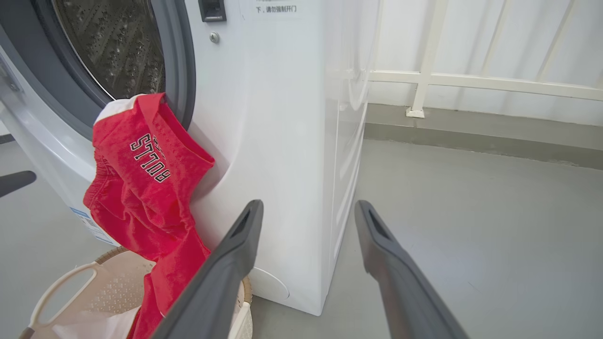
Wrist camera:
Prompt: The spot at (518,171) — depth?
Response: The camera is 794 millimetres from the spot at (518,171).

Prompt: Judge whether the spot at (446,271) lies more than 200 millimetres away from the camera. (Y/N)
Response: Y.

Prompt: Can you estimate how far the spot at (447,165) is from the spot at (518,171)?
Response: 237 millimetres or so.

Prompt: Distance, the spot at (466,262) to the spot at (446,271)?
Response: Just about 61 millimetres.

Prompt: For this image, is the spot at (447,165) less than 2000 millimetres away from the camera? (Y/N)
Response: Y.

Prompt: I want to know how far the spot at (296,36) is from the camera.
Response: Somewhere near 158 millimetres.

